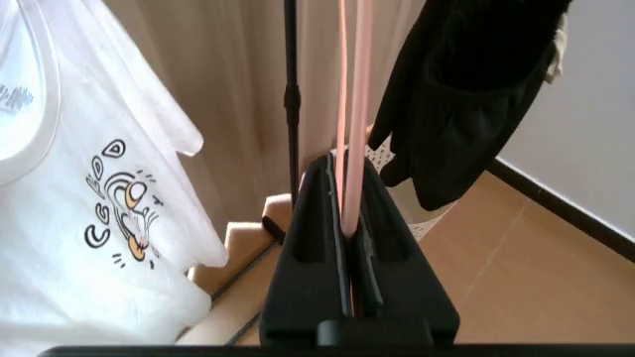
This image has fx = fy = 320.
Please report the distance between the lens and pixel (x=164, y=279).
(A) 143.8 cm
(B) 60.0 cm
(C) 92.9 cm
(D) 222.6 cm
B
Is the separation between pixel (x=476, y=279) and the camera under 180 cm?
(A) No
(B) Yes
B
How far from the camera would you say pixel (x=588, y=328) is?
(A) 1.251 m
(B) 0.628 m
A
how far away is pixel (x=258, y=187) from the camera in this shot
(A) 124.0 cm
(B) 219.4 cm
A
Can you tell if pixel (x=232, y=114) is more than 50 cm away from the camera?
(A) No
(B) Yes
B
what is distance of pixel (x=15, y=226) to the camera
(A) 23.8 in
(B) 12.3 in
B
